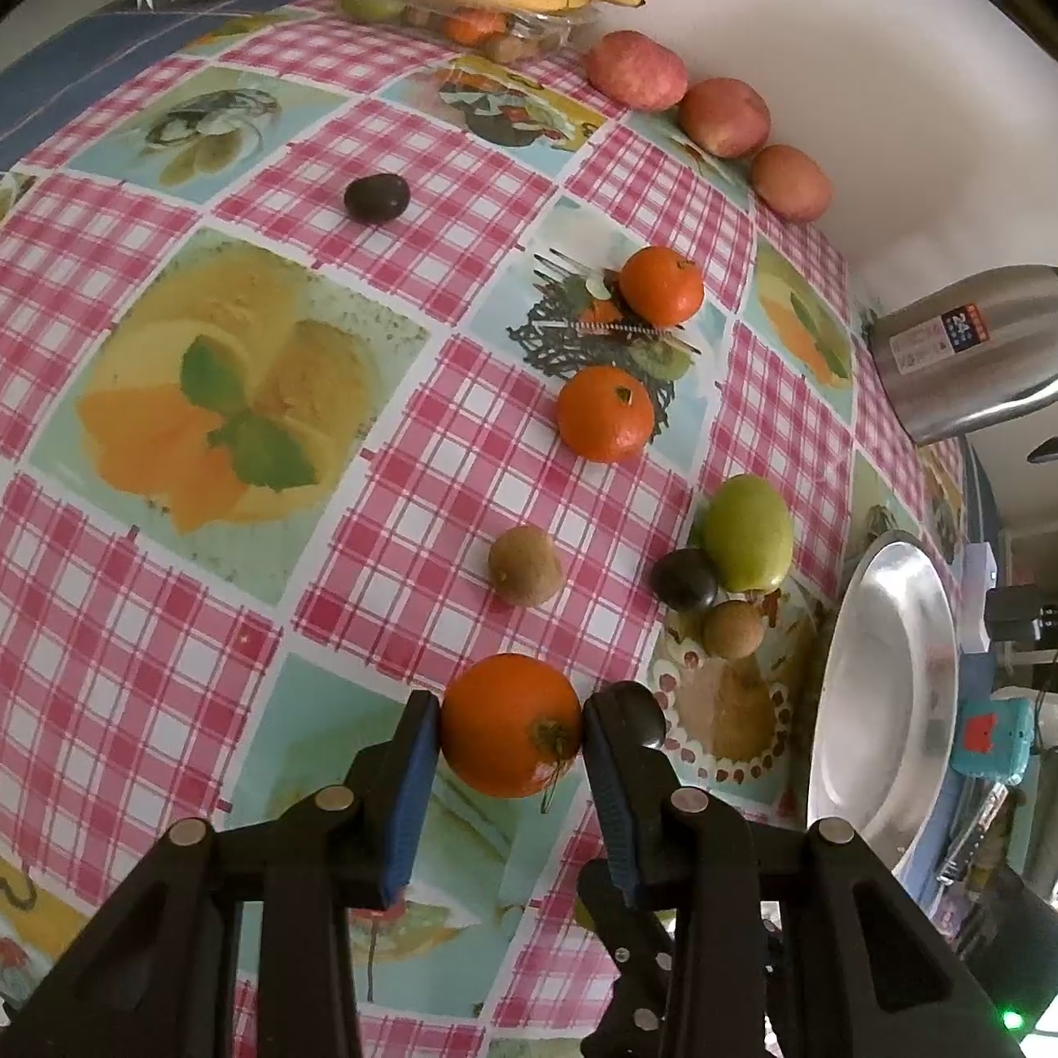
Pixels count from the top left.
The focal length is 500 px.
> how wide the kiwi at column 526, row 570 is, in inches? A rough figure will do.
1 inch.
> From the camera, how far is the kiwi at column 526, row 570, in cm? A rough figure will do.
16 centimetres.
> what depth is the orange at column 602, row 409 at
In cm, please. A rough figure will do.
16 centimetres.
